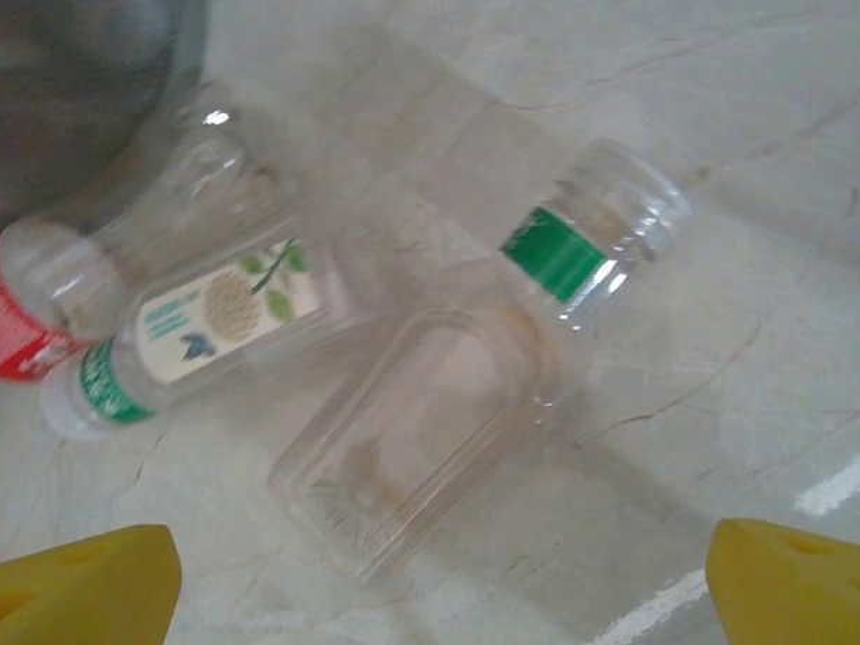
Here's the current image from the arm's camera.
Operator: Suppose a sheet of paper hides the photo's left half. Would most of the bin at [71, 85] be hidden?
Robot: yes
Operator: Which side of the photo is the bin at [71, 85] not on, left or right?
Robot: right
